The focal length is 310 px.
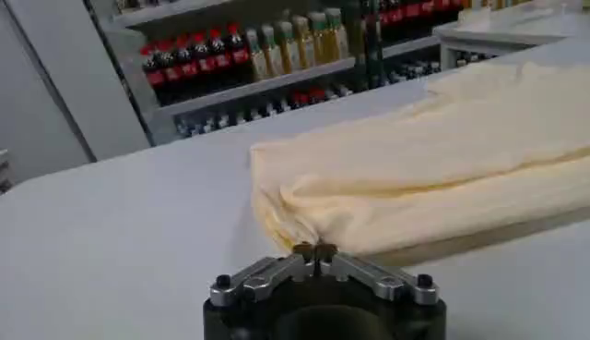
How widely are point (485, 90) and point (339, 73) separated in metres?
1.105

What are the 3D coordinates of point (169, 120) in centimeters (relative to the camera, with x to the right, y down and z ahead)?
(-61.1, -25.6, 146.2)

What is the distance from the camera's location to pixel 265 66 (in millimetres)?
1284

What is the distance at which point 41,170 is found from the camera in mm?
1895

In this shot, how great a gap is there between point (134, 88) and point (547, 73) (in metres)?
1.249

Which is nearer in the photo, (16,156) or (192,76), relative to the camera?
(192,76)

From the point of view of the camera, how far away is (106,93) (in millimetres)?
1785

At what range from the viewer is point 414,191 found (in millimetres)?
303

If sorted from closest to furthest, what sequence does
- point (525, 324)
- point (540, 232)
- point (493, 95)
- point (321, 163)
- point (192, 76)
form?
1. point (525, 324)
2. point (540, 232)
3. point (321, 163)
4. point (493, 95)
5. point (192, 76)

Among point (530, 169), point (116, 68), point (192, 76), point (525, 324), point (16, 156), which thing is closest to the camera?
point (525, 324)

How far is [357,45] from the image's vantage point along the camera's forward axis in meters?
1.268

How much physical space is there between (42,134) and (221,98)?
4.313 feet

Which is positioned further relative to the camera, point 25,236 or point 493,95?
point 493,95

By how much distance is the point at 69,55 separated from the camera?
167.5 centimetres

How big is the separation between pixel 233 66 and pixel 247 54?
79 millimetres

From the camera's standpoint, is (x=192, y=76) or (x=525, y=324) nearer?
(x=525, y=324)

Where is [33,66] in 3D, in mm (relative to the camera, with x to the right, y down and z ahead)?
(-1441, -591, 1661)

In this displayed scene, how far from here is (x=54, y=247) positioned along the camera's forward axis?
0.360m

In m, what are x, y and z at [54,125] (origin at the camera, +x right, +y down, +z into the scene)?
(-1.438, -0.290, 1.799)

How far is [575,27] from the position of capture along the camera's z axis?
72.4cm

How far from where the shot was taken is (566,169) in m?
0.276

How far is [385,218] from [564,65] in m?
0.494

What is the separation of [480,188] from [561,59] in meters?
0.457
